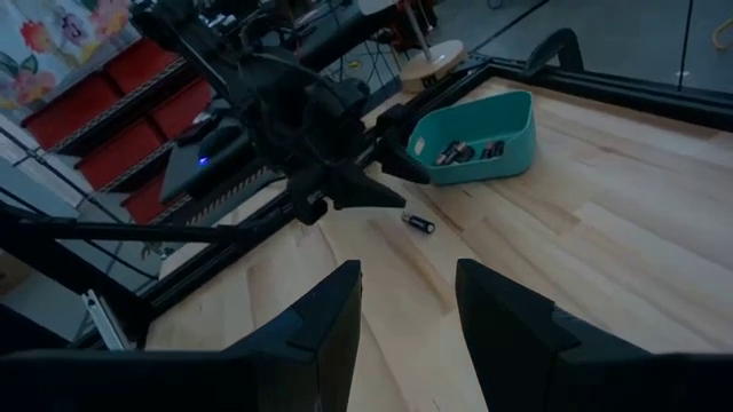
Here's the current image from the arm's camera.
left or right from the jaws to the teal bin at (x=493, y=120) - right
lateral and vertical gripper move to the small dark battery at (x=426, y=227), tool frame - 5.6 centimetres right, 12.1 centimetres down
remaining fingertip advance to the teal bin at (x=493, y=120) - 41.0 centimetres
